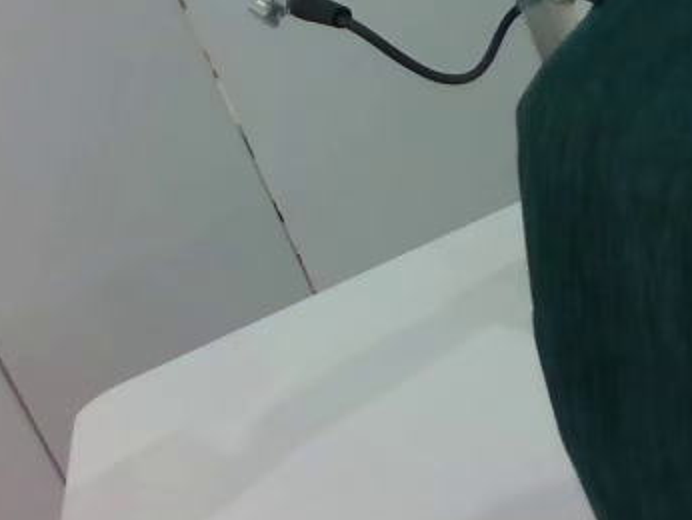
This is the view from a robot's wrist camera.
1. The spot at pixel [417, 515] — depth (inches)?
Approx. 17.7 inches.
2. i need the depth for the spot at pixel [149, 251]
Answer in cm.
Approx. 146.7 centimetres.
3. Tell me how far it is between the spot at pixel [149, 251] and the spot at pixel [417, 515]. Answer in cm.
Approx. 105.6 centimetres.
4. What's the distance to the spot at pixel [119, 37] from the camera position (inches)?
Approx. 55.1 inches.
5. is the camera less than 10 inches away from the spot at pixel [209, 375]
No.
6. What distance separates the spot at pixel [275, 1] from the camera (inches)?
Approx. 13.5 inches.
